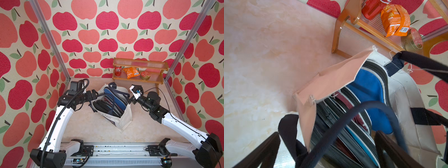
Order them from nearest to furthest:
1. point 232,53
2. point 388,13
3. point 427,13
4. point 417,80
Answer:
point 232,53 < point 388,13 < point 427,13 < point 417,80

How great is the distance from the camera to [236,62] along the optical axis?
25.4 centimetres

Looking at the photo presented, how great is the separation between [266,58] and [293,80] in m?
0.11

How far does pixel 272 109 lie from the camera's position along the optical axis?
284mm

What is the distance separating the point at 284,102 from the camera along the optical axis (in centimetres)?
30.5

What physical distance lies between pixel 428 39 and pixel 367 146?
0.83m

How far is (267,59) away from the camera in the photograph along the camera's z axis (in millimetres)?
298

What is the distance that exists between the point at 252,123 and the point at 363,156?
0.997 feet

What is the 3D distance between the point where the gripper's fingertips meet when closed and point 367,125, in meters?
0.16

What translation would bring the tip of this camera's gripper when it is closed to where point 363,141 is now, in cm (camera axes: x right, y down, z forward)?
(6.7, 6.4, 11.3)

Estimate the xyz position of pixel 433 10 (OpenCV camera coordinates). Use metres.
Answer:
(0.501, -0.357, 0.542)

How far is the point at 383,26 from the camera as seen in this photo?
402 mm

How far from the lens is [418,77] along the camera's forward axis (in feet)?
2.42

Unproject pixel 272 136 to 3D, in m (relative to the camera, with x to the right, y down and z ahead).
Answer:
(-0.058, 0.044, 0.080)

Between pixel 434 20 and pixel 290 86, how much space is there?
2.789 ft

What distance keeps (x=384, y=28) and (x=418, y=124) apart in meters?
0.34

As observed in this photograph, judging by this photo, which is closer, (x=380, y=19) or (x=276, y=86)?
(x=276, y=86)

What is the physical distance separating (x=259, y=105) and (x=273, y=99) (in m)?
0.04

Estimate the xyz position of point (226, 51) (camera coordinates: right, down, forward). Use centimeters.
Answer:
(-32.7, -9.1, 24.5)

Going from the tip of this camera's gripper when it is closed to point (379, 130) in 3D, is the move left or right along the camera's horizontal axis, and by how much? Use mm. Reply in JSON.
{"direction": "right", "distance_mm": 53}

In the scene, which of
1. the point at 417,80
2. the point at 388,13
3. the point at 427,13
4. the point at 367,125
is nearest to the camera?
the point at 367,125

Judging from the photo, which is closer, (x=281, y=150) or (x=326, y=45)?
(x=281, y=150)

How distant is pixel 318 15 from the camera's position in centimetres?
43.9

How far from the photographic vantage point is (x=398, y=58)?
190mm

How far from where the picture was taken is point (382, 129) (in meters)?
0.25

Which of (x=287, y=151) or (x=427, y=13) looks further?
(x=427, y=13)

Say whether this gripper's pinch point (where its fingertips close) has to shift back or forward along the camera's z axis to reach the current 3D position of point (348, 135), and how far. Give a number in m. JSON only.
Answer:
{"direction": "forward", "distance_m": 0.109}
